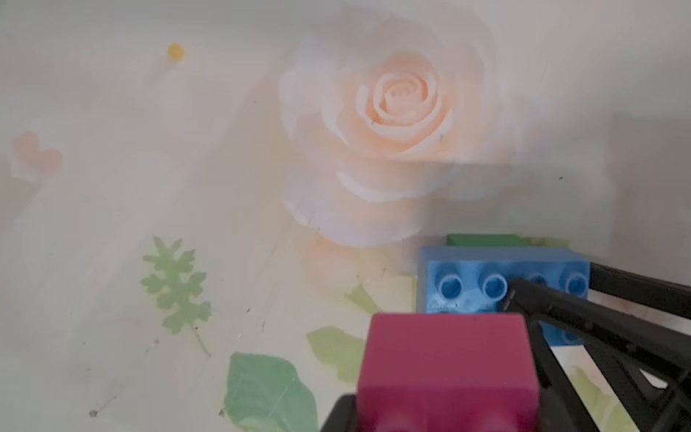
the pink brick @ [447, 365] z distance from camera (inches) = 3.6
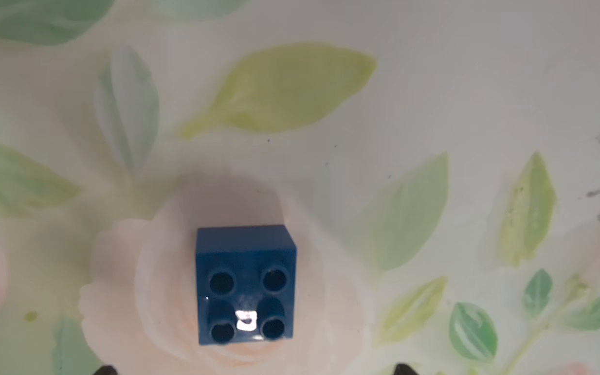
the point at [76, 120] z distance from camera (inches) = 3.8
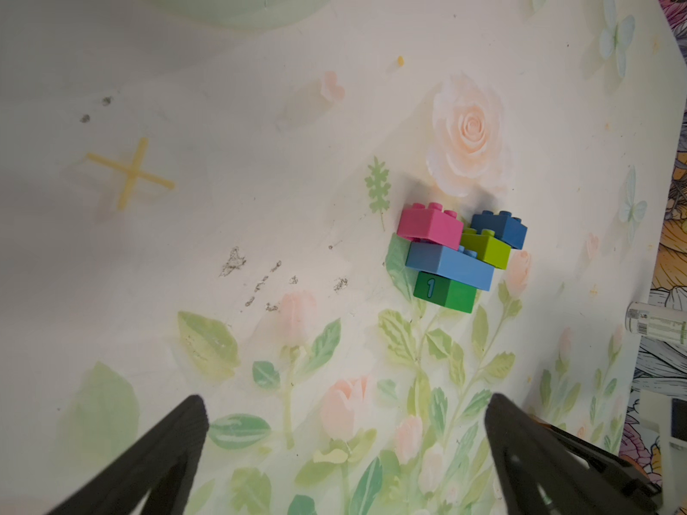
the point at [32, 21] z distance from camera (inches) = 4.4
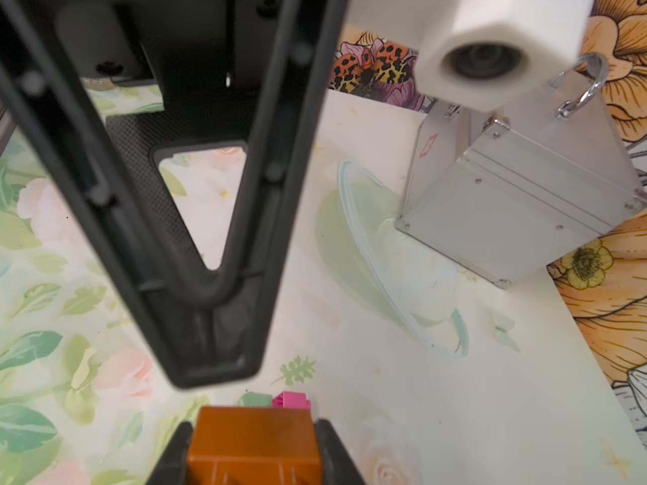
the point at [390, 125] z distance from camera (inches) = 24.2
